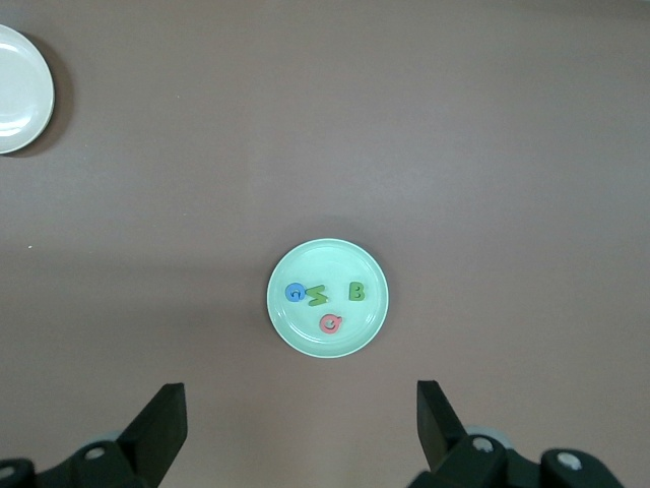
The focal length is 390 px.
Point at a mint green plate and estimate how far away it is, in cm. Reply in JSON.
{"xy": [328, 287], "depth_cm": 66.2}
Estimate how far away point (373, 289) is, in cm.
66.0
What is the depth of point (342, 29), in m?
0.630
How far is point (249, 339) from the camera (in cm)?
67.1
